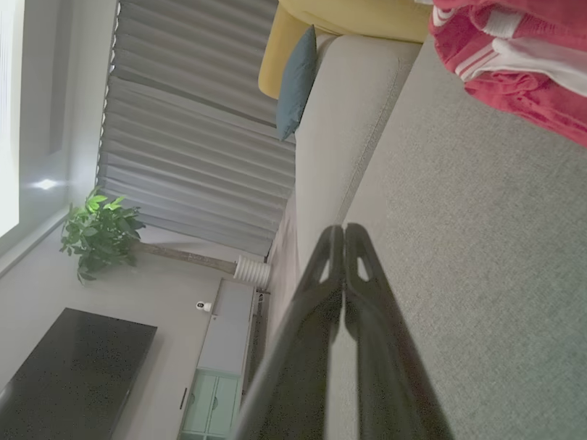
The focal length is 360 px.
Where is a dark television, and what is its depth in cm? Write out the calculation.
Pixel: (61, 401)
Edge pixels: (22, 365), (122, 408)
Size in the image = sqrt((122 - 22)**2 + (408 - 365)**2) = 109 px
Real size ~ 72.3 cm
Distance = focal length * real size / size in the image = 360 * 72.3 / 109 = 238.8 cm
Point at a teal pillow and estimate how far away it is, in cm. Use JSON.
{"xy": [299, 72], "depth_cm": 168.5}
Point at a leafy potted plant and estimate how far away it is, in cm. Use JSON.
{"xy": [103, 225], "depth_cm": 325.8}
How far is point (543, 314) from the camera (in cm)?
15.9
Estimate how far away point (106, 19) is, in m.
3.223
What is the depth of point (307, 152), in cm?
111.9
